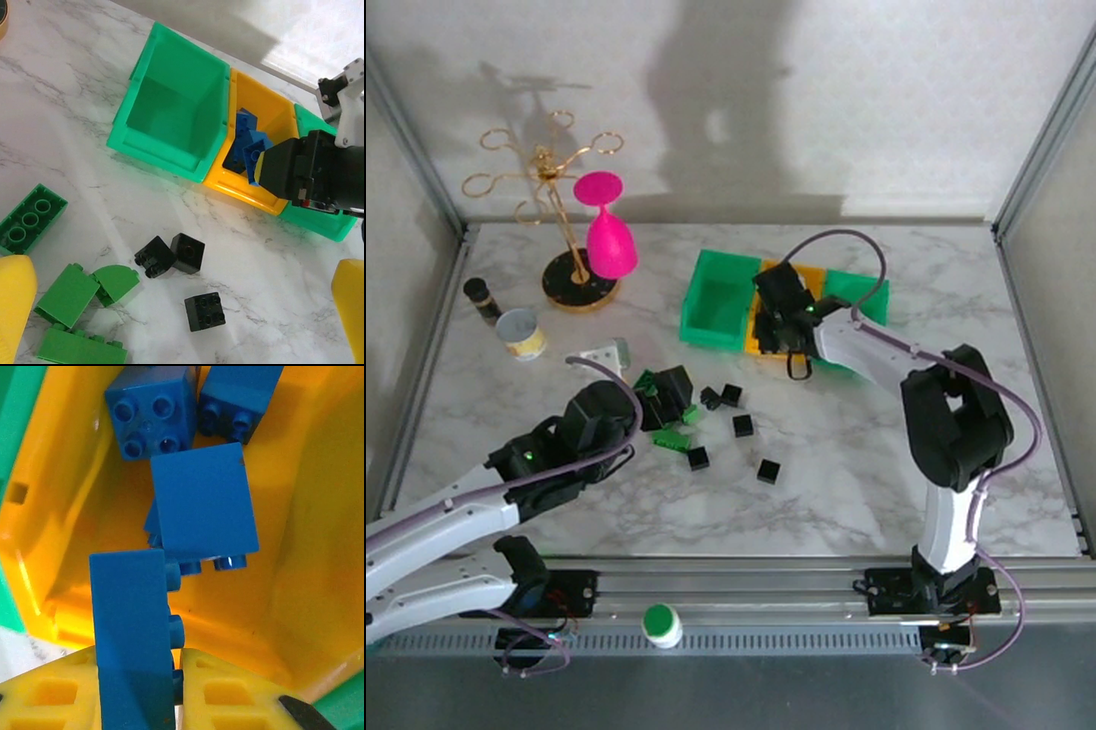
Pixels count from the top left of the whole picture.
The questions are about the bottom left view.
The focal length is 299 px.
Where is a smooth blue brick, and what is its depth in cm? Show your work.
Position in the image: (129, 616)
Edge pixels: (96, 644), (171, 638)
Size in the image = sqrt((171 - 96)^2 + (644 - 638)^2) = 75 px
True size ≈ 1.9 cm
Distance from the camera = focal length * true size / size in the image = 299 * 1.9 / 75 = 7.6 cm
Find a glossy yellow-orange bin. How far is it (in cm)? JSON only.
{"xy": [322, 556], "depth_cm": 11.3}
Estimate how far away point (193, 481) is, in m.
0.103
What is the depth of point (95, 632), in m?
0.074
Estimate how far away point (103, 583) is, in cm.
7.3
